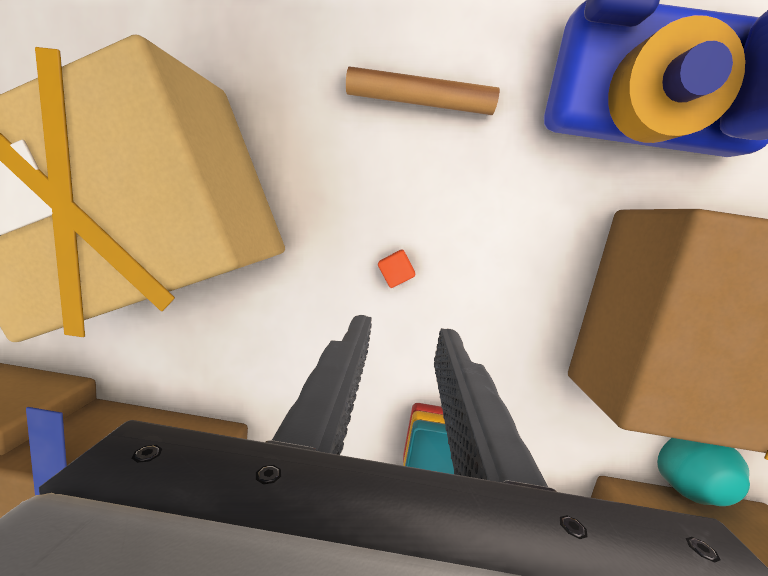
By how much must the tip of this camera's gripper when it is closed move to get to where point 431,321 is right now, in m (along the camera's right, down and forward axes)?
(0.057, 0.016, 0.283)

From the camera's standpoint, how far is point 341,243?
472 millimetres

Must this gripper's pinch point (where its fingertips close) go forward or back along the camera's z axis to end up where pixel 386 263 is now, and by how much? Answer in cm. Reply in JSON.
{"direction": "forward", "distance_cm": 24.4}

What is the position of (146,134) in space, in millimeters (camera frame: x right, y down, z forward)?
(-217, -140, 310)

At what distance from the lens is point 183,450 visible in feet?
0.223

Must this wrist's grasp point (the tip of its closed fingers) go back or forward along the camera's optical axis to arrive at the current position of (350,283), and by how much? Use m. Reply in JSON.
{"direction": "forward", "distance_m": 0.278}

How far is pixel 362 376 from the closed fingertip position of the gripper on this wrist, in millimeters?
328

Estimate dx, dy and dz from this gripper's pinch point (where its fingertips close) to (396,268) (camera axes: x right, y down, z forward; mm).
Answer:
(5, -58, 245)

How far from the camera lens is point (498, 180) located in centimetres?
44.1

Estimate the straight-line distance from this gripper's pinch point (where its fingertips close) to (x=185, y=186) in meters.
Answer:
0.261

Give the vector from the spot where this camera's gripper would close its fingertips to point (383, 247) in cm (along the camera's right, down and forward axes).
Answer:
(-1.2, -8.8, 26.4)

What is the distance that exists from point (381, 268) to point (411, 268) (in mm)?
40

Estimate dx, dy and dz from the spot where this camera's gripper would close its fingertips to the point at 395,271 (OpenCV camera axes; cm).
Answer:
(0.4, -5.4, 24.6)

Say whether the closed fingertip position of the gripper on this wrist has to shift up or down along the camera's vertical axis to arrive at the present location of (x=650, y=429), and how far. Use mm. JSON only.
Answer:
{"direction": "down", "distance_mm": 121}

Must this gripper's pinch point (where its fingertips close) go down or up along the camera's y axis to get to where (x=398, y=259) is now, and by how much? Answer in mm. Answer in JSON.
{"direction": "up", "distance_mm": 70}

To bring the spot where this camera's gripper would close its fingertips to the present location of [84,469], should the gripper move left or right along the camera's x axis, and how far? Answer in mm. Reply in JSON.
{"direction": "left", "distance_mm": 65}

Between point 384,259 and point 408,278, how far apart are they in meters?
0.041

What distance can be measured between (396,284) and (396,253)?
0.042m

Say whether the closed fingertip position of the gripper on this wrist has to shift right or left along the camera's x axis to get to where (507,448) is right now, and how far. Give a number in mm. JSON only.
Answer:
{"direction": "right", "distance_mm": 25}

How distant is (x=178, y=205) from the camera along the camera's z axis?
32.2 cm
